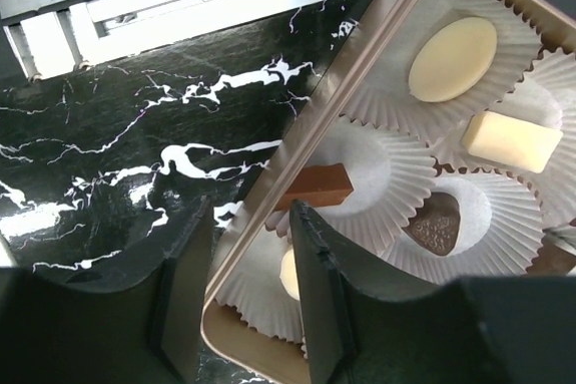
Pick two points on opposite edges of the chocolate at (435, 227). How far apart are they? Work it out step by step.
Real span ≈ 2.9 cm
Endpoints: (423, 247), (455, 198)
Span in pixels = √((455 - 423)² + (247 - 198)²) = 59 px
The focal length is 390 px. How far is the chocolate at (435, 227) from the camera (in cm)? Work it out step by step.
Depth = focal length × real span / span in pixels = 390 × 2.9 / 59 = 19.2 cm
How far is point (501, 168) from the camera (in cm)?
17.1
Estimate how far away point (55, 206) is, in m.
0.224
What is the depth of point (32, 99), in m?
0.205
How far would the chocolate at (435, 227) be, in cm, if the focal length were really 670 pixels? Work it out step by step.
Depth = focal length × real span / span in pixels = 670 × 2.9 / 59 = 32.9 cm
